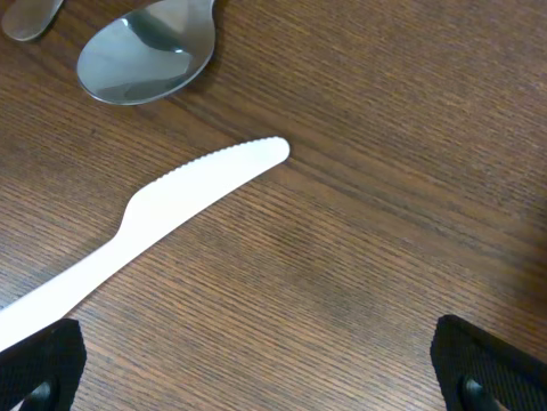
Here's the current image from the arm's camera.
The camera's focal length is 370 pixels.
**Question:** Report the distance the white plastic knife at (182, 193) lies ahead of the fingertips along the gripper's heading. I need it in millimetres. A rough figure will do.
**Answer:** 75

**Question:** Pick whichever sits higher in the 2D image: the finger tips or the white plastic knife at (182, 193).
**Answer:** the white plastic knife at (182, 193)

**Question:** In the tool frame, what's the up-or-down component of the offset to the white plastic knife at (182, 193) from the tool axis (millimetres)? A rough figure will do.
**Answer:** 7 up

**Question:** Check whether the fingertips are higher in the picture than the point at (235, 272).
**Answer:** no

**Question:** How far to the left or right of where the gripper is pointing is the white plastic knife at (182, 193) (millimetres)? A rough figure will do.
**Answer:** 33 to the left

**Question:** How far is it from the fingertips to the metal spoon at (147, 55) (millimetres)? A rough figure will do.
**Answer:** 128

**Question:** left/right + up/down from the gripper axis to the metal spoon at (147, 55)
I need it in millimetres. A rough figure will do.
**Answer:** 49 to the left and 60 up

